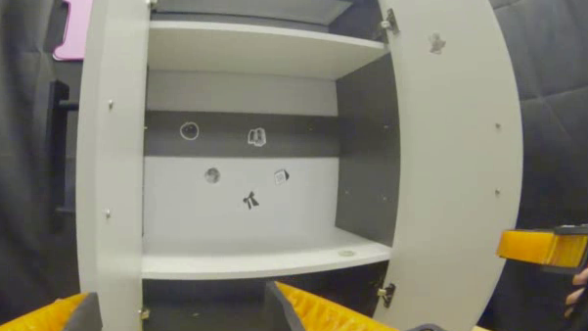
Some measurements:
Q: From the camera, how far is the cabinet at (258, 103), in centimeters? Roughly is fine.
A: The cabinet at (258, 103) sits about 75cm away.
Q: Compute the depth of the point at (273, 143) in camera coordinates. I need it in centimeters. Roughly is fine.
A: Estimated at 76cm.
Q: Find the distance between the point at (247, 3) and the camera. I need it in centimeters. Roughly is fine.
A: Depth: 66cm.
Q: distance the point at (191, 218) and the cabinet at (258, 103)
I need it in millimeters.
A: About 354mm apart.
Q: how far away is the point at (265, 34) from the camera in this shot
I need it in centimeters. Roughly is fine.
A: 50cm or so.
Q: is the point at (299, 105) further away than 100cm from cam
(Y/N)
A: N
